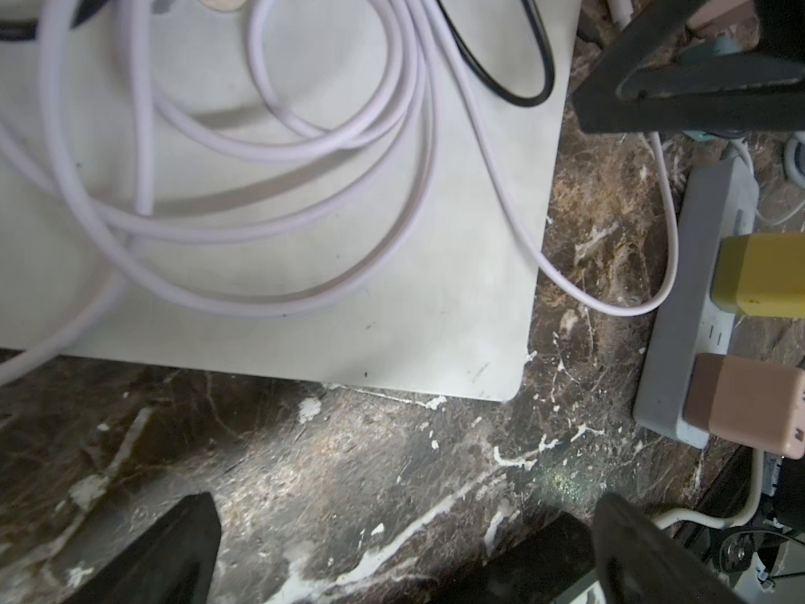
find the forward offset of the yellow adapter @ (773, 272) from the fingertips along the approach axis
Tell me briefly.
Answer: 13.1 centimetres in the pointing direction.
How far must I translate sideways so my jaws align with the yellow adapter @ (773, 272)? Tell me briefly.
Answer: 20.4 centimetres right, approximately.
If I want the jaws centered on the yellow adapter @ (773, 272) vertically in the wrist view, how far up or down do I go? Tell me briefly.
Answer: It's 0.4 centimetres up.
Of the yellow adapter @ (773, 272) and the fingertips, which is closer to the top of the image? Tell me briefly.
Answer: The yellow adapter @ (773, 272) is closer to the top edge than the fingertips.
